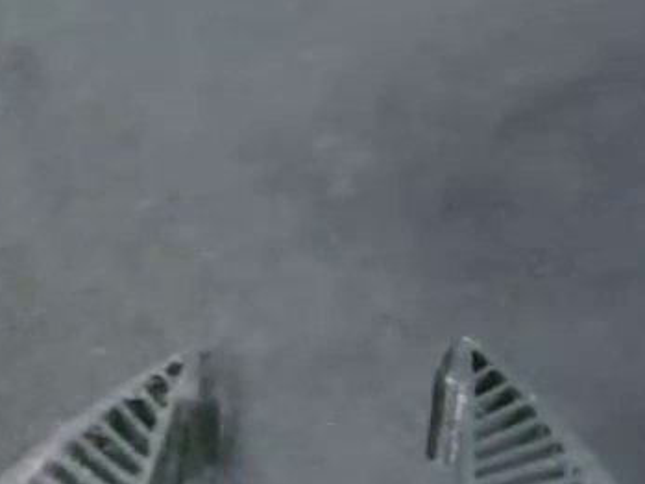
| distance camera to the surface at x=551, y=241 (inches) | 7.6 |
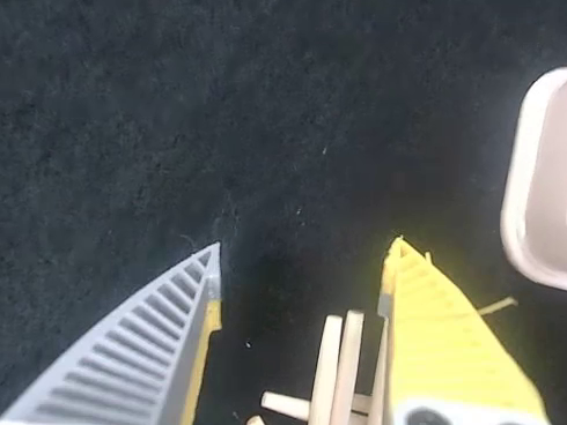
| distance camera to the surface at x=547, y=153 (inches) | 6.1 |
